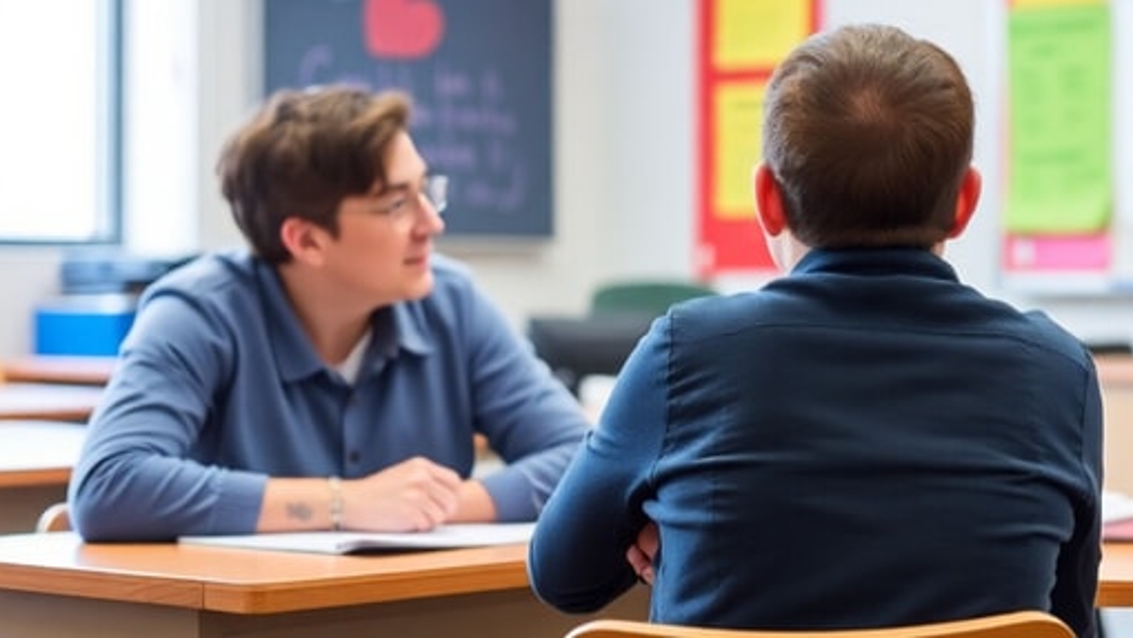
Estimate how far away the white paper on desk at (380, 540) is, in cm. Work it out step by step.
Edges: (181, 543), (534, 527)
Actual size ≈ 35.0 cm
Size in the image = sqrt((534 - 181)^2 + (543 - 527)^2) = 353 px
Focal length ≈ 2360 px
Distance = focal length * actual size / size in the image = 2360 * 35.0 / 353 = 234.0 cm
